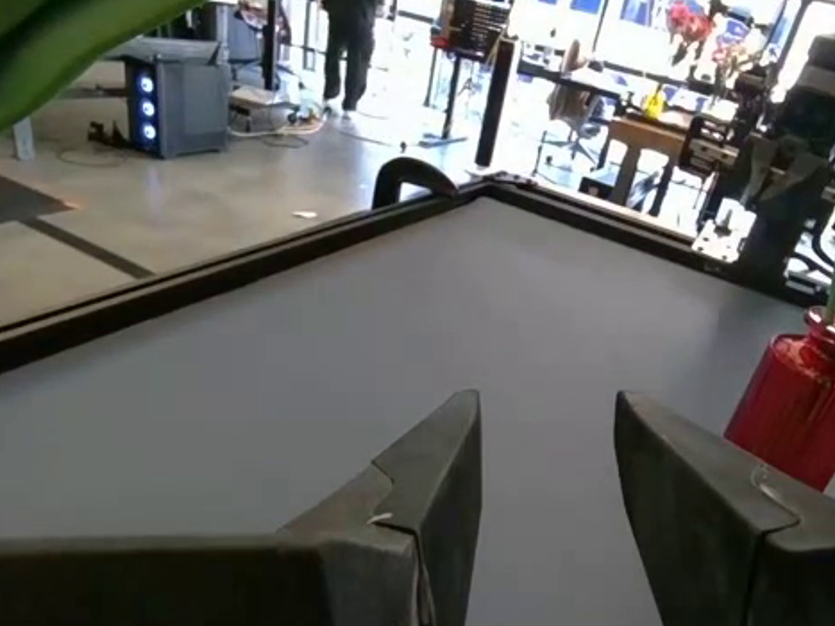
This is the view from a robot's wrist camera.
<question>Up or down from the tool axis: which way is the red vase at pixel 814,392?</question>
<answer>down</answer>
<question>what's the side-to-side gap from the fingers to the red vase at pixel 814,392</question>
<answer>right: 12.7 centimeters</answer>
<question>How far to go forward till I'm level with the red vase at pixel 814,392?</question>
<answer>12.7 centimeters</answer>
